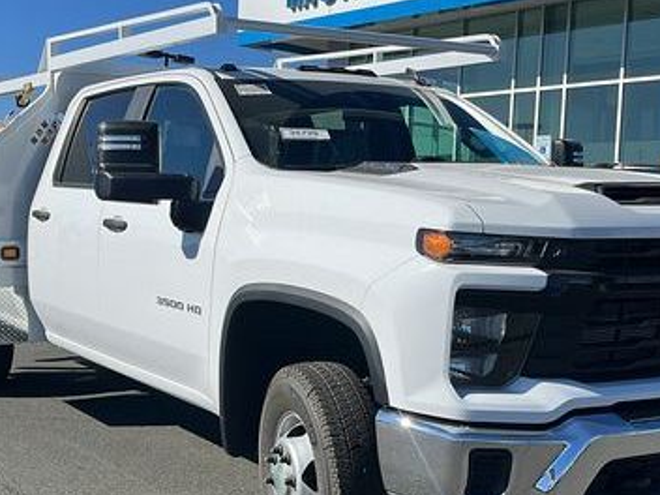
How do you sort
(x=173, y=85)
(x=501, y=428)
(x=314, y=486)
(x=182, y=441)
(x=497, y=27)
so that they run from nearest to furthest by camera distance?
(x=501, y=428) → (x=314, y=486) → (x=173, y=85) → (x=182, y=441) → (x=497, y=27)

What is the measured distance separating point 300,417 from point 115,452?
247 cm

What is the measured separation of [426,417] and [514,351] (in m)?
0.34

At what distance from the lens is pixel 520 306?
10.5ft

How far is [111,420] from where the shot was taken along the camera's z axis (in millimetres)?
6594

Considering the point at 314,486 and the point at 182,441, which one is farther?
the point at 182,441

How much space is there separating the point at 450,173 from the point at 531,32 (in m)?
15.6

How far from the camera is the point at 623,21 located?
17212mm

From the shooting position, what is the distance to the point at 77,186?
5.70 meters

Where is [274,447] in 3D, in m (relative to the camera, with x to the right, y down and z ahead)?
(-0.21, 0.77, 3.96)

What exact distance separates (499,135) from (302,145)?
1.42m

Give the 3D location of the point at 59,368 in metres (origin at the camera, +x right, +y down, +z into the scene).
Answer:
(-2.19, 0.98, 8.28)

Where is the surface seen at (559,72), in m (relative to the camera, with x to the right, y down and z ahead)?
(4.03, -3.07, 18.57)

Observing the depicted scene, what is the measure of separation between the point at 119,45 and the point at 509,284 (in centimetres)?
309

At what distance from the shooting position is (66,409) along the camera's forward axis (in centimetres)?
686

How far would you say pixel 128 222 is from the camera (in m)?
5.02

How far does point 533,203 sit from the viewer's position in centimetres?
337

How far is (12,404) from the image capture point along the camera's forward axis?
7004 millimetres

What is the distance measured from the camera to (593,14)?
1777 centimetres

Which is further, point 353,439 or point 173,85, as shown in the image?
point 173,85

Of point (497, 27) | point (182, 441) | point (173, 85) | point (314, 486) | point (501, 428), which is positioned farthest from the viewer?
point (497, 27)

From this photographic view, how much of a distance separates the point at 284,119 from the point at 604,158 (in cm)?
1402

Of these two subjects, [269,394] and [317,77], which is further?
[317,77]
